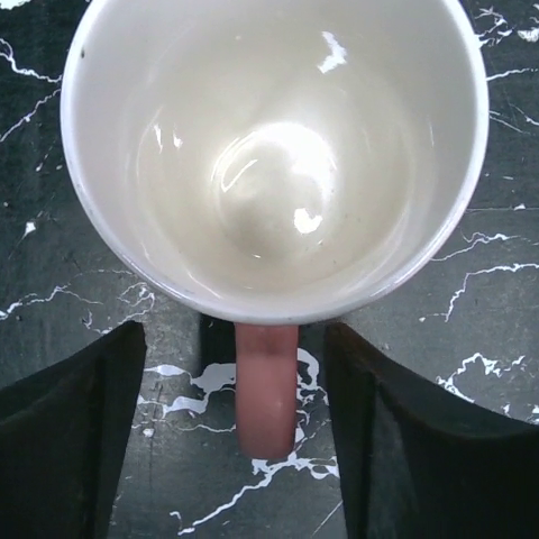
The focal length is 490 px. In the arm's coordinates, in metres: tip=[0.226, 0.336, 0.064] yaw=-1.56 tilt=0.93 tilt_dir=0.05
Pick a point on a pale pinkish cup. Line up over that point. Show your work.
Pale pinkish cup: at (303, 219)
Going straight down, the gripper lands at: (243, 324)
Offset right in the picture ≈ 0.024 m
Offset up in the picture ≈ 0.038 m
Picture right, in the arm's axes = (cos(yaw), sin(yaw)) = (cos(-1.56), sin(-1.56)) = (0.011, -1.000)
Picture up, in the arm's axes = (-sin(yaw), cos(yaw)) = (1.000, 0.011)
Move = offset right × picture right + offset up × picture up = 0.024 × (0.011, -1.000) + 0.038 × (1.000, 0.011) = (0.038, -0.024) m
New position = tip + move = (0.226, 0.336) + (0.038, -0.024) = (0.264, 0.312) m
Distance to move = √(0.038² + (-0.024)²) = 0.045 m
Lined up before moving (within 0.02 m)? 0.045 ≥ 0.02, so no
